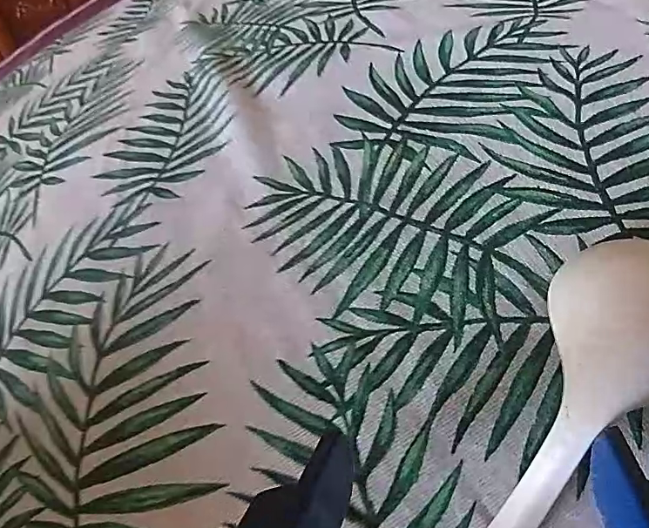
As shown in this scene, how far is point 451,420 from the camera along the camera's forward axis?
0.134 metres

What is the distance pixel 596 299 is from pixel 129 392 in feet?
0.488

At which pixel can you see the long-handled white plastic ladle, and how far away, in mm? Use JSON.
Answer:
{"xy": [632, 317], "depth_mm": 112}

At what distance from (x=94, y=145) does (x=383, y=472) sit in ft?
0.786

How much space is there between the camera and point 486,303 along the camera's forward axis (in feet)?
0.495

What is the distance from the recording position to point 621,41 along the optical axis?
21.4 centimetres

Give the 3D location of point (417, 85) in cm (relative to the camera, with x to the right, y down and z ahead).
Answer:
(3.8, -7.9, 22.5)

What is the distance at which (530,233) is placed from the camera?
0.530 feet

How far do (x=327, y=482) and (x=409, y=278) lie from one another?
0.267 ft

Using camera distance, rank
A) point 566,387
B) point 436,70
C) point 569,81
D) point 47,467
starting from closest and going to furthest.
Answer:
1. point 566,387
2. point 47,467
3. point 569,81
4. point 436,70

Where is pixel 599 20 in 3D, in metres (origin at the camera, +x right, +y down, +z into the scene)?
(0.132, -0.130, 0.228)

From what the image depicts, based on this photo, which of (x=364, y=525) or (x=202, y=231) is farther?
(x=202, y=231)

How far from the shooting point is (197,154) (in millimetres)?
240

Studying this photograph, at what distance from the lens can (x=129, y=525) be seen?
14.3 cm

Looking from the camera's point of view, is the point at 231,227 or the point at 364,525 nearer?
the point at 364,525

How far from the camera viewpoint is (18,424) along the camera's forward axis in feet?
0.593

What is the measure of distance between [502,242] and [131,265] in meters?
0.143

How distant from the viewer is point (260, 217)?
0.658 feet
